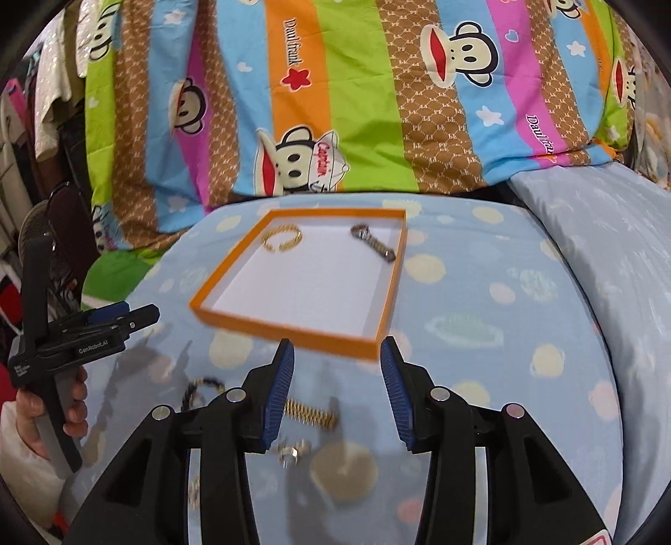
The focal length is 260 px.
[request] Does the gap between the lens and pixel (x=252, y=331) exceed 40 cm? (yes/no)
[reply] no
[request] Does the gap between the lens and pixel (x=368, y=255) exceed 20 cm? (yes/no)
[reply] yes
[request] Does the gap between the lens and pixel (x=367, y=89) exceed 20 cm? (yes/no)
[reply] yes
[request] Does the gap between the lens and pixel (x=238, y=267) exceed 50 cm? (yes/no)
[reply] no
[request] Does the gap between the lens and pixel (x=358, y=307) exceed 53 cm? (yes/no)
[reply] no
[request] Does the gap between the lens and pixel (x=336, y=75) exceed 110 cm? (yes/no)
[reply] no
